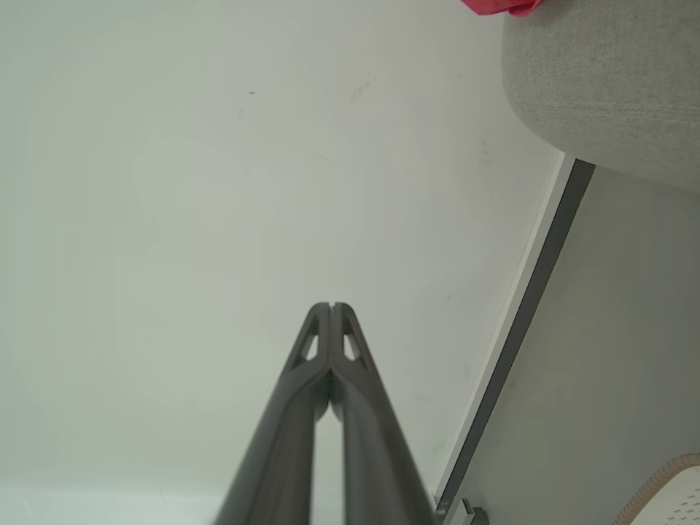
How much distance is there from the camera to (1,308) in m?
0.648

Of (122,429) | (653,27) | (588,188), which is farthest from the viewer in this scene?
(122,429)

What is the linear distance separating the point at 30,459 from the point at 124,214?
2.485 ft

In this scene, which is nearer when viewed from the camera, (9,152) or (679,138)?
(679,138)

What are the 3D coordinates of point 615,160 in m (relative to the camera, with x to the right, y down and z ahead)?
(0.200, -0.077, 0.279)

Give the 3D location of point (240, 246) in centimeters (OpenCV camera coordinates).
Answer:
(-20.2, -2.9, 64.9)

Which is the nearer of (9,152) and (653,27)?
(653,27)

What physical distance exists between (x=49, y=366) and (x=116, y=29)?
2.201ft

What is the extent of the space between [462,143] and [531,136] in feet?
0.392

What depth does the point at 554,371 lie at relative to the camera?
0.701 metres

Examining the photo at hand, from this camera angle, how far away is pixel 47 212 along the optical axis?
587mm

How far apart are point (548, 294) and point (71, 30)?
0.919m

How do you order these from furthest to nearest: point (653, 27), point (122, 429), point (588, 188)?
point (122, 429)
point (588, 188)
point (653, 27)

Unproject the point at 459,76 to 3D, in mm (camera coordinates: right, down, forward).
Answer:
(166, -286, 574)

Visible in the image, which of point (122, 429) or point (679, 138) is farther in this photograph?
point (122, 429)

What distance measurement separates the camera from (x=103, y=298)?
0.664 meters

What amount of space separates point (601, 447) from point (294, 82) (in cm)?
76.2

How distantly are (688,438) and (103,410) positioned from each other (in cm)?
107.6

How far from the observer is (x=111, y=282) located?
0.652 meters

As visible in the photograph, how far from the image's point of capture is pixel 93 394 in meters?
0.756

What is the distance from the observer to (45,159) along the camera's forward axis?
21.80 inches

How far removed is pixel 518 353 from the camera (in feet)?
2.672

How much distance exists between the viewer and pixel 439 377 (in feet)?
2.718
